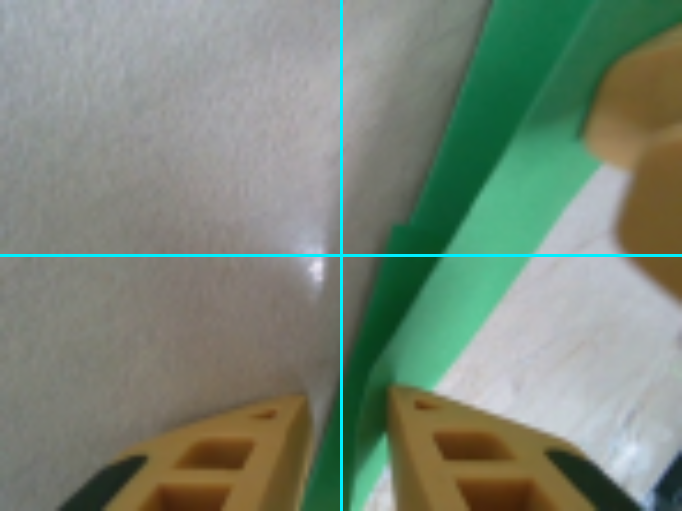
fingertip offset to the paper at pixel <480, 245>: right 3.0 centimeters / up 3.4 centimeters / forward 1.3 centimeters
